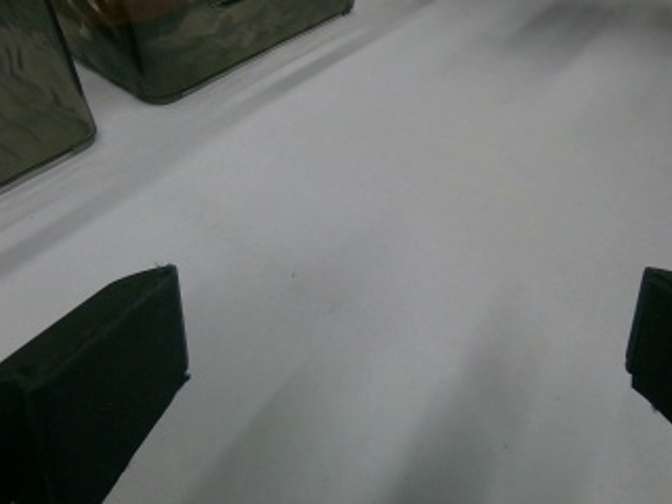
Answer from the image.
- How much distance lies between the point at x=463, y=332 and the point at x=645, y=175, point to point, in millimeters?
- 138 millimeters.
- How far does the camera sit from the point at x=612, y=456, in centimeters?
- 12.4 centimeters.
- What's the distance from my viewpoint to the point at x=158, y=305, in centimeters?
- 7.6 centimeters.
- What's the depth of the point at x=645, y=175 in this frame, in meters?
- 0.206 meters.
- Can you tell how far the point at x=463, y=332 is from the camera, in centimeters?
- 14.5 centimeters.
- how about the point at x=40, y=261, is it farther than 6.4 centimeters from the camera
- Yes.
